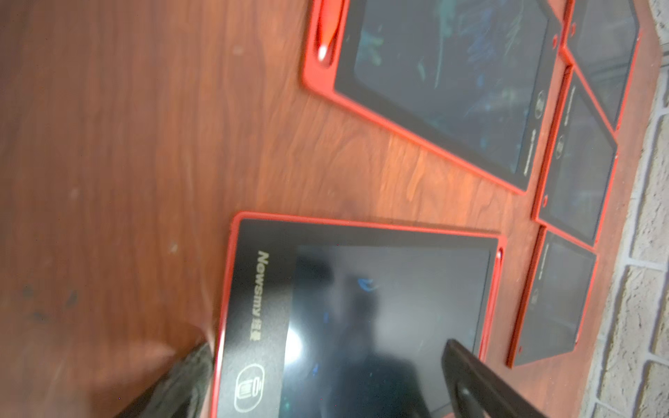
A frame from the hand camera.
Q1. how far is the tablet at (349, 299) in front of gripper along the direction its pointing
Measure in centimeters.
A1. approx. 2.9 centimeters

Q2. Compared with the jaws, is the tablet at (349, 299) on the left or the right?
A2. right

